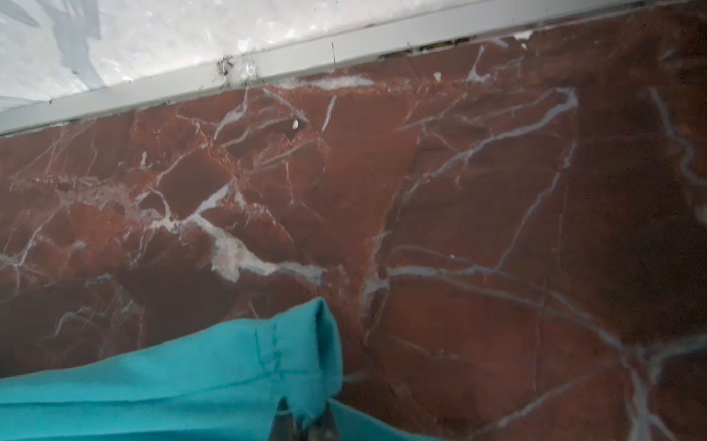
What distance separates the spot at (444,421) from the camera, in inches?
6.0 in
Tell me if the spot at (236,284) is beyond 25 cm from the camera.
no
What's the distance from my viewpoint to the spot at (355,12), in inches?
8.8 in
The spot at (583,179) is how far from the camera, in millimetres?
172 mm
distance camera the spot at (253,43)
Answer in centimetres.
23.4 cm
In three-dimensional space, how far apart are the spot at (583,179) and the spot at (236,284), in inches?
6.7 in
